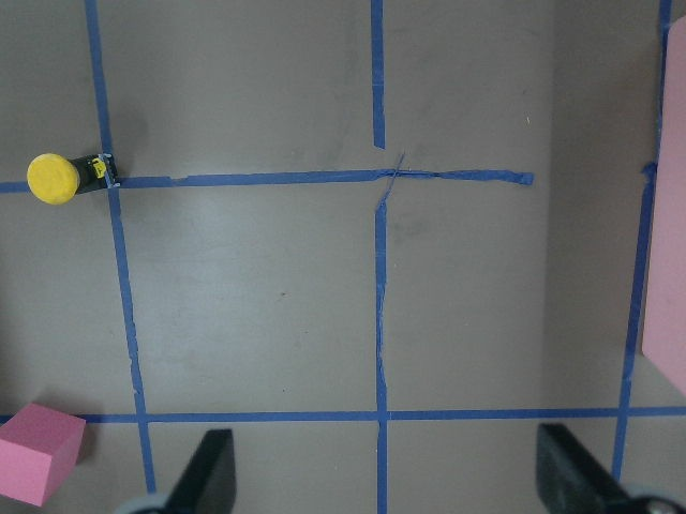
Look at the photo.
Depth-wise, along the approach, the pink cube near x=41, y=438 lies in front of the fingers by 0.29 m.
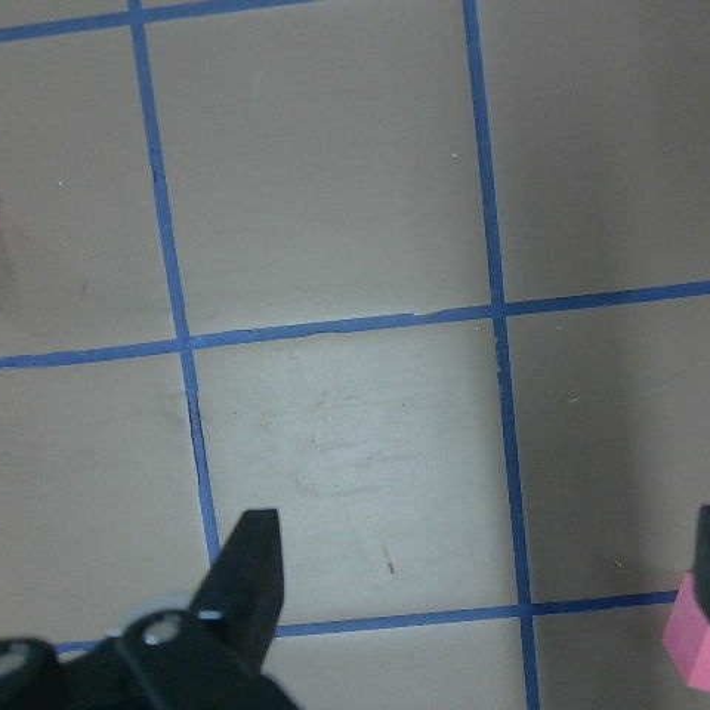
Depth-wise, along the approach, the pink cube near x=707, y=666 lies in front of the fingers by 0.28 m.
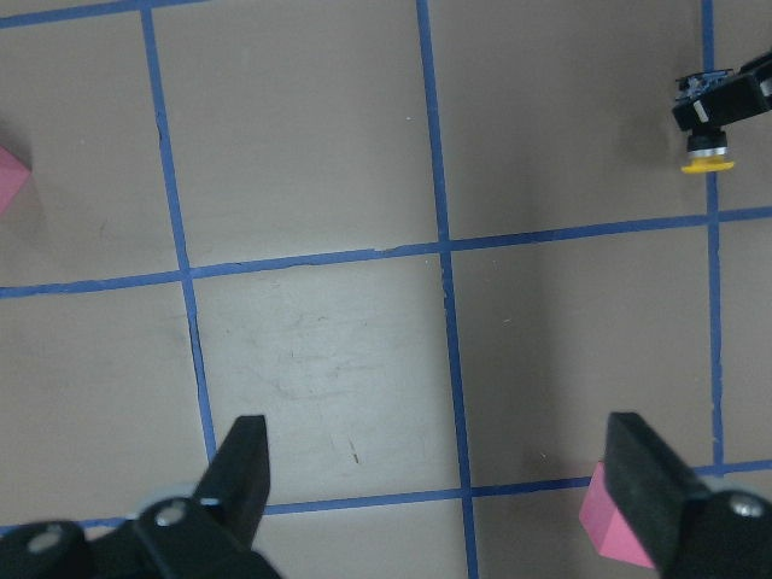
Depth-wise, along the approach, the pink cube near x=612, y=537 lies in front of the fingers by 0.28 m.
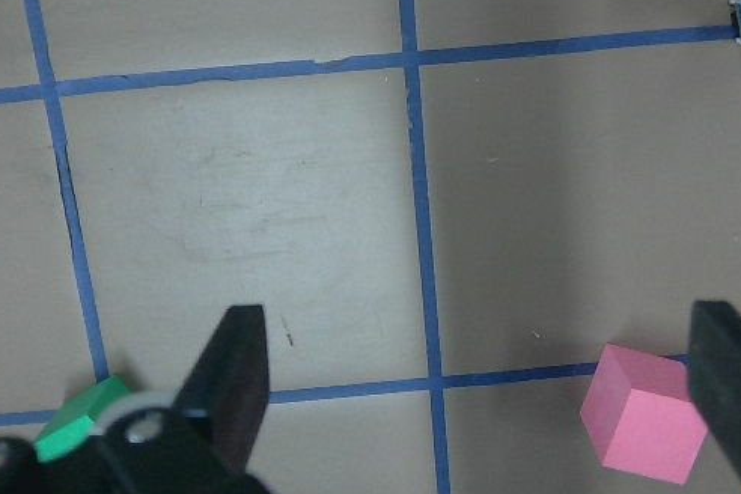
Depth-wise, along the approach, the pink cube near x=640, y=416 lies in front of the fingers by 0.27 m.
